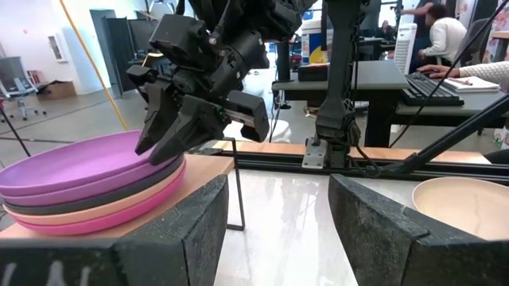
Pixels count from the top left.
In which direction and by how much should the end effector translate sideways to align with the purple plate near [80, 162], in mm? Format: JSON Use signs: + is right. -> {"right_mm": -250}
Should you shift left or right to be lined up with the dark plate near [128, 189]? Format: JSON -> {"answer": "left"}
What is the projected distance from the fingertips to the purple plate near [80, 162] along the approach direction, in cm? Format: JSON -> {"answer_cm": 22.0}
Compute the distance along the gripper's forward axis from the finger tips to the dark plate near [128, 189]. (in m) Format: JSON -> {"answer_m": 0.131}
